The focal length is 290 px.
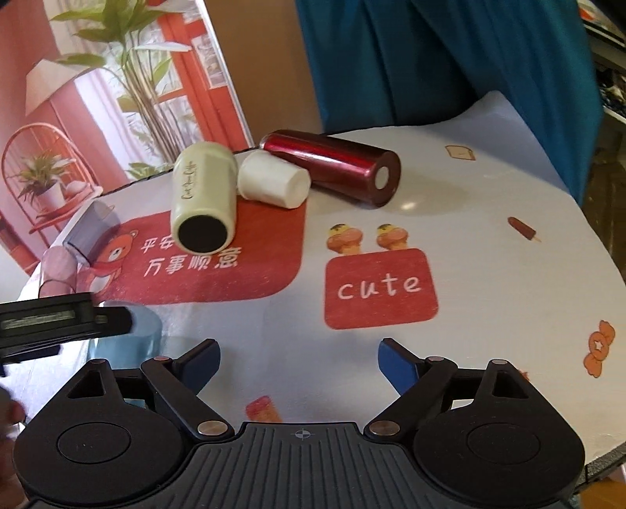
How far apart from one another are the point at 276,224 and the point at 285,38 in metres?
0.369

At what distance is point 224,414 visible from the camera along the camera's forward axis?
0.203 metres

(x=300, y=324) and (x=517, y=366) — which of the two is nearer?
(x=517, y=366)

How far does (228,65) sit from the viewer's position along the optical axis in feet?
1.816

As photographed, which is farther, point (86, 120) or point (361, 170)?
point (86, 120)

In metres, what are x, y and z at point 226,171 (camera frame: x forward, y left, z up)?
(0.333, 0.090, 0.123)

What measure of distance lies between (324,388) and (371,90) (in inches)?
17.66

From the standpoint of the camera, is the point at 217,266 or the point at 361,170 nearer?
the point at 361,170

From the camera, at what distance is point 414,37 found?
286mm

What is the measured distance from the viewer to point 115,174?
73.6cm

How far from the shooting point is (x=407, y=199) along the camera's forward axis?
31.0cm

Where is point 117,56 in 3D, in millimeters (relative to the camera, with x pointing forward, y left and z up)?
(470, 457, 542)

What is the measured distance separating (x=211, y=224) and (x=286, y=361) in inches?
6.31

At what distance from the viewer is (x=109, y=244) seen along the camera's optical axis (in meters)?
0.416

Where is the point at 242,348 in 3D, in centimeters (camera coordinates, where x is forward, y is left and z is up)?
(23.9, 4.8, -6.4)

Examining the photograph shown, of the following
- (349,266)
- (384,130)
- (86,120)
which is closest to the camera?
(349,266)

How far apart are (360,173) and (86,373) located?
0.278 m

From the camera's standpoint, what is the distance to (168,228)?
1.291ft

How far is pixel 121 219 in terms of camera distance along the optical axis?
46.1cm

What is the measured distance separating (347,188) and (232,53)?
0.504 m

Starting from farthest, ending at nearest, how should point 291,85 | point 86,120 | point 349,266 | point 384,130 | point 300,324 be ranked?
1. point 86,120
2. point 291,85
3. point 384,130
4. point 349,266
5. point 300,324

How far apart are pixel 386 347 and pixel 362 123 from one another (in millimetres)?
460

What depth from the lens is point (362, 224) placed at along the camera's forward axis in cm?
30.1
